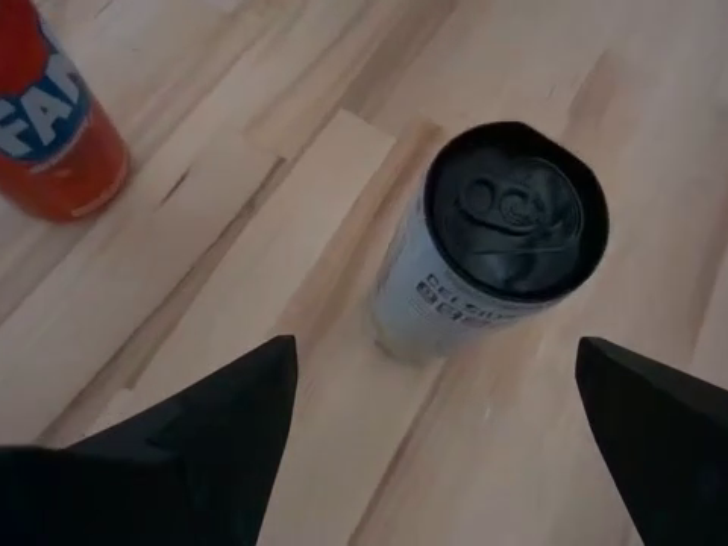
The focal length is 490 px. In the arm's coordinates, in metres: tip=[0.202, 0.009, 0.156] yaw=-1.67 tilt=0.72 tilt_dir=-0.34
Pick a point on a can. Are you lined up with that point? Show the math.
Can: pixel (11, 116)
Where the gripper would land, going straight down: (361, 419)
Gap right in the image ≈ -0.146 m
Gap up in the image ≈ 0.100 m
Image right, in the arm's axes = (cos(yaw), sin(yaw)) = (cos(-1.67), sin(-1.67)) = (-0.099, -0.995)
Image up, in the arm's axes = (-sin(yaw), cos(yaw)) = (0.995, -0.099)
Move = gap right · image right + gap up · image up = -0.146 · (-0.099, -0.995) + 0.100 · (0.995, -0.099) = (0.114, 0.135) m
New position = tip + move = (0.202, 0.009) + (0.114, 0.135) = (0.316, 0.144) m
Length of the move = √(0.114² + 0.135²) = 0.177 m
Lined up (within 0.02 m)? 0.177 ≥ 0.02, so no
